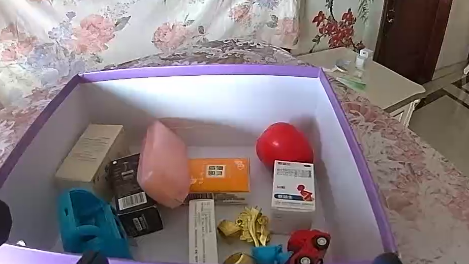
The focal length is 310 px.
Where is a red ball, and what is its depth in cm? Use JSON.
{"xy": [283, 146], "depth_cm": 33.1}
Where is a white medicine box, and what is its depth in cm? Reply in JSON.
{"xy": [292, 187], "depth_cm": 29.5}
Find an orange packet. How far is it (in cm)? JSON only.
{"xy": [219, 174], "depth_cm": 32.5}
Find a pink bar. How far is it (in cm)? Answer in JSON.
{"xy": [163, 164], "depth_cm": 28.0}
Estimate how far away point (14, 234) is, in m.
0.221
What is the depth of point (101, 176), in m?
0.307
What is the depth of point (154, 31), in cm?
81.4
